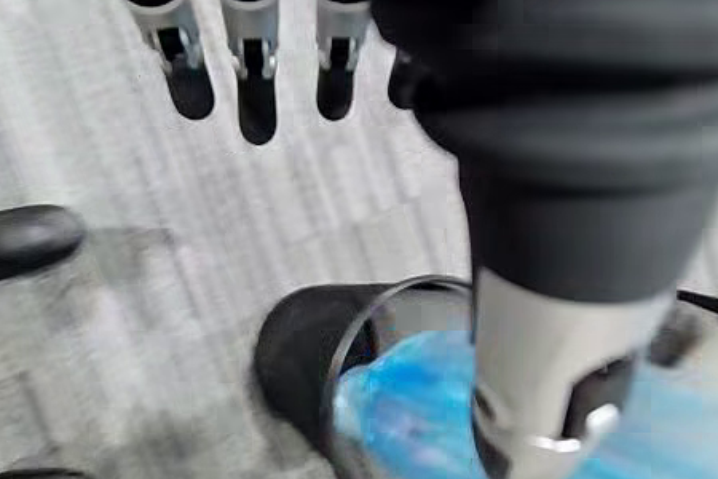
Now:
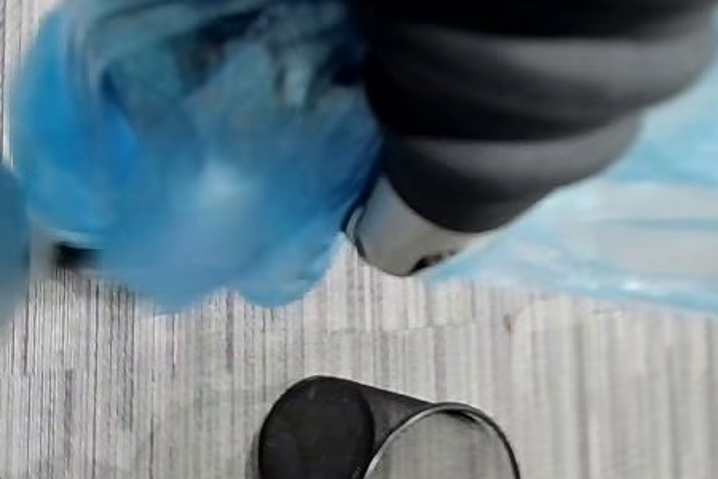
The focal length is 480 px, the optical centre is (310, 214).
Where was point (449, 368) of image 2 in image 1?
[439, 235]
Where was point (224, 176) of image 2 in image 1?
out of view
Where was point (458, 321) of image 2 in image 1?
[434, 187]
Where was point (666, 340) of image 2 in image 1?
hidden
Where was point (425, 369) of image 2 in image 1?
[413, 245]
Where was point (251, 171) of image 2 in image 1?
out of view
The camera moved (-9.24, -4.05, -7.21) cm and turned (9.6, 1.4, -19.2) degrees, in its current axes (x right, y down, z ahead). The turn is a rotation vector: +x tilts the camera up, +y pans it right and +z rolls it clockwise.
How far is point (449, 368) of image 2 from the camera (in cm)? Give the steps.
Same point in image 1: (439, 235)
Lens distortion: small
With the camera's turn undone = (439, 235) rotated by (-9.6, -1.4, 19.2) degrees = (402, 356)
Disparity in x = 402 - 449 = -47 px
Pixels from centre = 402 - 310 = 92 px
Depth = (focal length * move right - pixels from centre * move ahead) / disparity = (480 * (-9.24) - 92 * (-7.21)) / (-47) = (-4435.2 - (-663.32)) / (-47) = -3771.88 / (-47) = 80.3 cm
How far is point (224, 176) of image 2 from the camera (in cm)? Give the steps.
Same point in image 1: out of view, so can't triangulate
Estimated depth: about 8.8 cm
